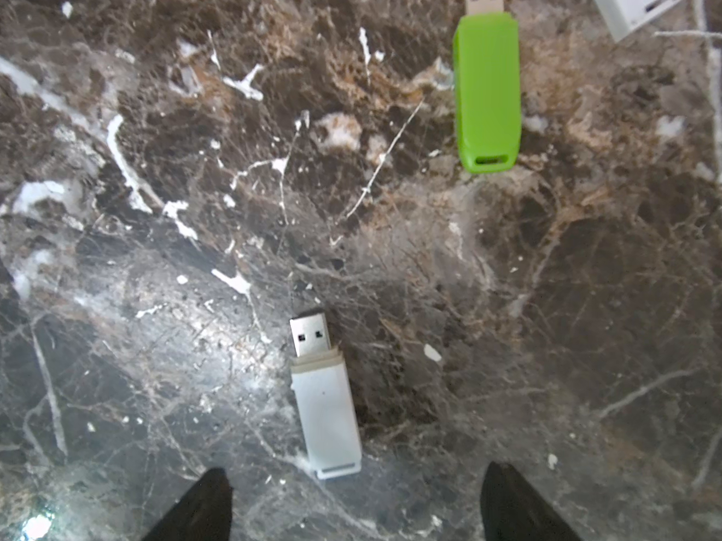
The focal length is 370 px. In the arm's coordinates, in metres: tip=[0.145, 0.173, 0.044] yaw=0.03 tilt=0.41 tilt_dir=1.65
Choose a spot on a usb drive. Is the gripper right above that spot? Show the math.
Usb drive: pixel (486, 49)
Going straight down, the gripper lands at: (362, 430)
Offset right in the image ≈ 0.037 m
Offset up in the image ≈ 0.115 m
Image right, in the arm's axes = (cos(yaw), sin(yaw)) = (cos(0.03), sin(0.03)) = (1.000, 0.030)
Image up, in the arm's axes = (-sin(yaw), cos(yaw)) = (-0.030, 1.000)
Move = offset right * image right + offset up * image up = 0.037 * (1.000, 0.030) + 0.115 * (-0.030, 1.000) = (0.034, 0.116) m
Target = tip + move = (0.145, 0.173) + (0.034, 0.116) = (0.179, 0.289) m
Distance to move = sqrt(0.034^2 + 0.116^2) = 0.121 m
Lined up (within 0.02 m)? 0.121 >= 0.02, so no
